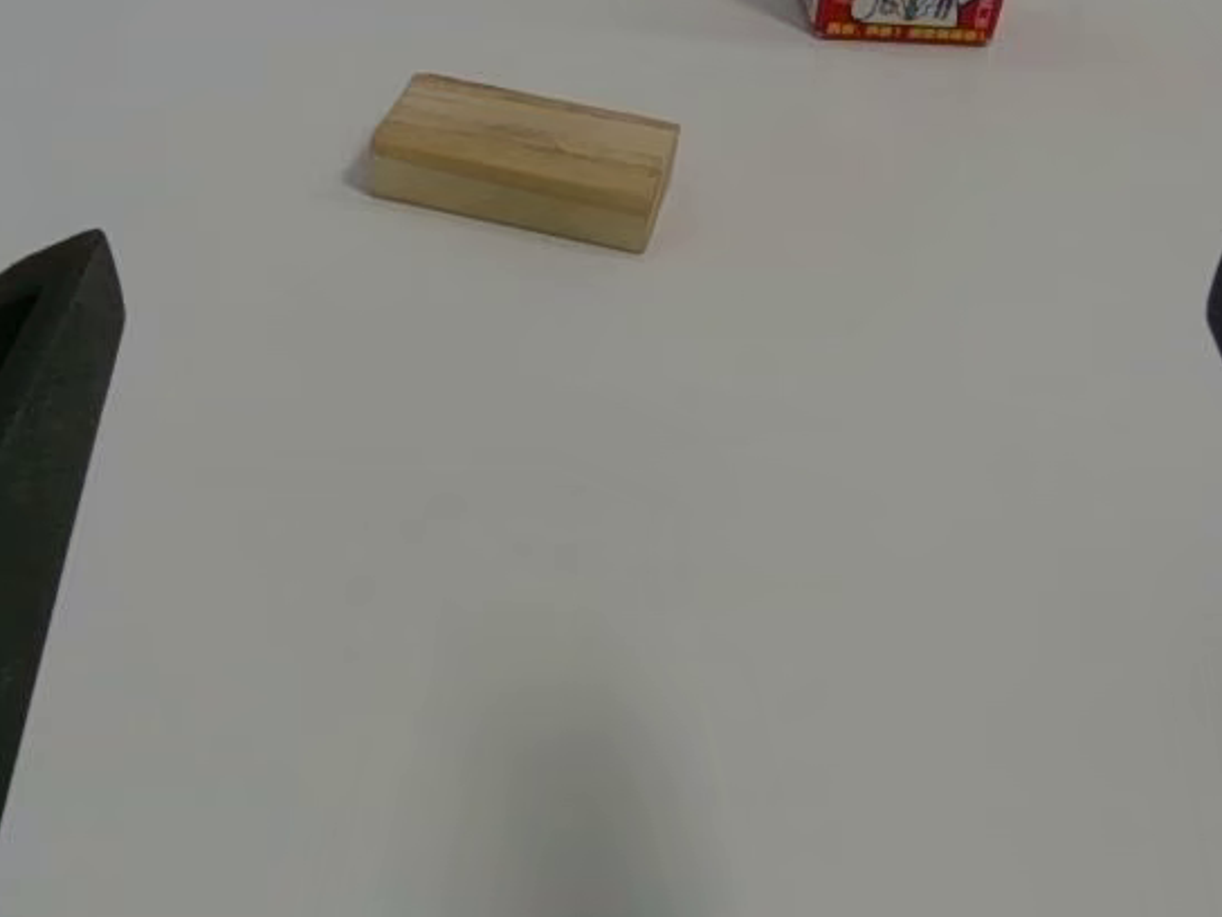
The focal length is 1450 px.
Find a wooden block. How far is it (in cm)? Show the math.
Position in the image: (499, 156)
Edge pixels: (379, 127), (662, 189)
Size in pixels = √((662 - 379)² + (189 - 127)²) = 290 px
Actual size ≈ 6.1 cm
Depth = focal length × actual size / size in pixels = 1450 × 6.1 / 290 = 30.5 cm
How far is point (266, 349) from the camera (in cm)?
27.4
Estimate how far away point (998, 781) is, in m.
0.214
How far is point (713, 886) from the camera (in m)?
0.198
